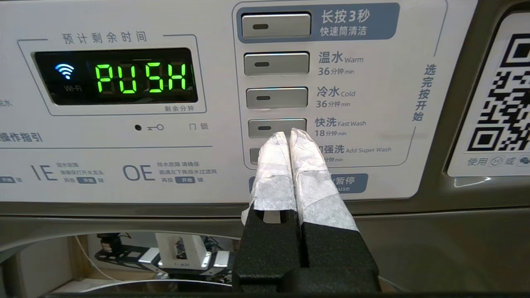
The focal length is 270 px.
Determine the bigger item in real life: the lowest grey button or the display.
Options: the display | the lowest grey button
the display

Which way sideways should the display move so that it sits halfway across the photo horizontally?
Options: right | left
right

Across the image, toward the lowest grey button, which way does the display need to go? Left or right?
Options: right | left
right

